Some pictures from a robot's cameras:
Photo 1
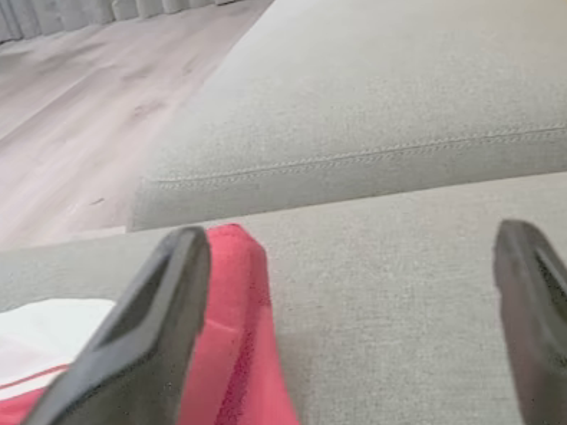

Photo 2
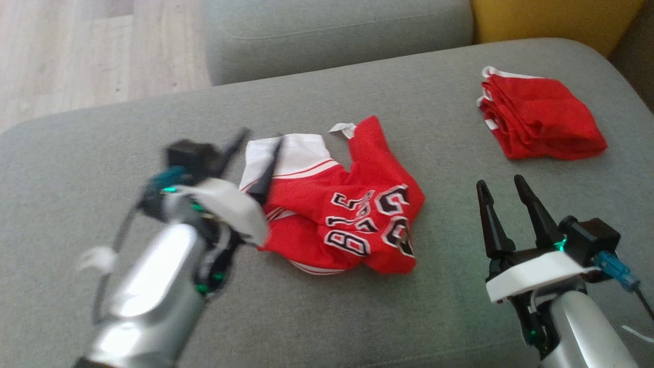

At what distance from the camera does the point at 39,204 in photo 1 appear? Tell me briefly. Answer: The camera is 1687 mm from the point at 39,204 in photo 1.
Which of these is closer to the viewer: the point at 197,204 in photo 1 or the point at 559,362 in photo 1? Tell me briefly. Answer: The point at 559,362 in photo 1 sits closer.
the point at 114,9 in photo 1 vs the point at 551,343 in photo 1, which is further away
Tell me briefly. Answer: Farther: the point at 114,9 in photo 1
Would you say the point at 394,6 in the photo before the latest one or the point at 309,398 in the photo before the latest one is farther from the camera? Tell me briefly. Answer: My answer is the point at 394,6 in the photo before the latest one.
